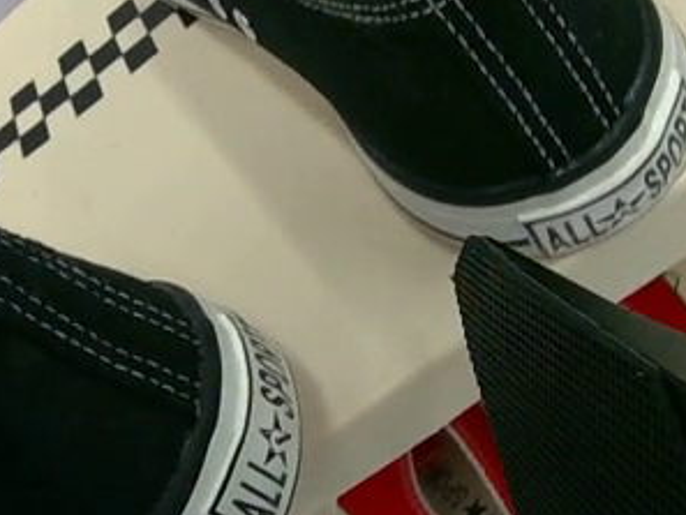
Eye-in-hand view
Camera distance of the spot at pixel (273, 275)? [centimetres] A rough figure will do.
22 centimetres
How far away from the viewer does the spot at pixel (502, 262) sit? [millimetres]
142 millimetres
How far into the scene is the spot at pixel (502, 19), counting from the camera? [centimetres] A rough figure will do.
14 centimetres
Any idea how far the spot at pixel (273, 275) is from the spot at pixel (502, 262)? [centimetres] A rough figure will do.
9 centimetres
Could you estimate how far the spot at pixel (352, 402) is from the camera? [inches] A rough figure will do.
8 inches
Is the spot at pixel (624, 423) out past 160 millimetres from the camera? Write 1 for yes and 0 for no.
0
